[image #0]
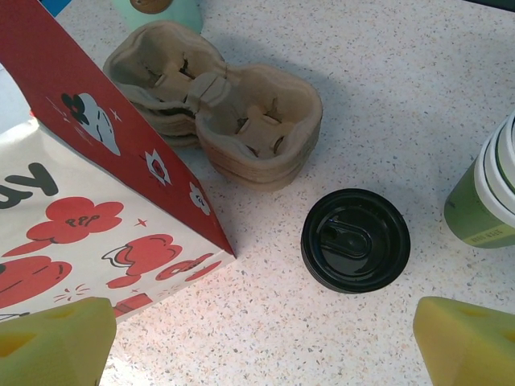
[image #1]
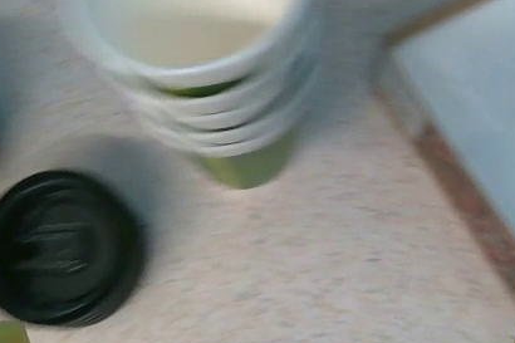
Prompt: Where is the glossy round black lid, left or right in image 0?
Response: right

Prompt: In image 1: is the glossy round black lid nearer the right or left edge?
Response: left

